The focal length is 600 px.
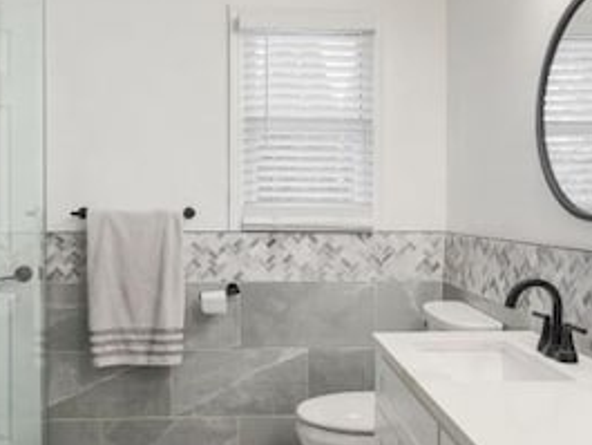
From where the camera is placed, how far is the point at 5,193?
179cm

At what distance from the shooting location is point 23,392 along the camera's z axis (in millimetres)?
1874

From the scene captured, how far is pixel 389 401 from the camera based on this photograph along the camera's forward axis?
62.6 inches

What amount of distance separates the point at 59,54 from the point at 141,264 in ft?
3.14

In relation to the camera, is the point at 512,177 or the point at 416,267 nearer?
the point at 512,177

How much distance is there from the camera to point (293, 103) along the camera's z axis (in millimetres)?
2562

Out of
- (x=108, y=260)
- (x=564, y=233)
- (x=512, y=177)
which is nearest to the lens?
(x=564, y=233)

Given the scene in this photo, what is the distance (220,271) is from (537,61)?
1470 millimetres

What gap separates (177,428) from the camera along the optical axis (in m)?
2.57

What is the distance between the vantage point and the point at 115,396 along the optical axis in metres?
2.55

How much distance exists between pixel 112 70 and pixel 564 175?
1.81 metres

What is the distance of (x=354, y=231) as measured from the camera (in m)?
2.60

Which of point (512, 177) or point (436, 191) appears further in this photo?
point (436, 191)

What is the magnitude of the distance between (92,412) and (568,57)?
2.22m

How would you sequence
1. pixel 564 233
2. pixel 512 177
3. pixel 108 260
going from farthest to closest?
pixel 108 260, pixel 512 177, pixel 564 233

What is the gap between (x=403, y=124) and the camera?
2.61 meters

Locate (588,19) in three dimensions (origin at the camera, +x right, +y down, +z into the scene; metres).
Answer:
(0.76, -0.53, 1.56)

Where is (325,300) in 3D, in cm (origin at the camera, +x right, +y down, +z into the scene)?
(12, 33, 260)

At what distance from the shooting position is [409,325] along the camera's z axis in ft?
8.62

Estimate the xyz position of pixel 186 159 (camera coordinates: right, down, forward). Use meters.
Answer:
(-0.47, -0.27, 2.55)

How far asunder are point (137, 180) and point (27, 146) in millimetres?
651

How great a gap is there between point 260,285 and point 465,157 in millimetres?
1000

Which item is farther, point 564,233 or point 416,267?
point 416,267
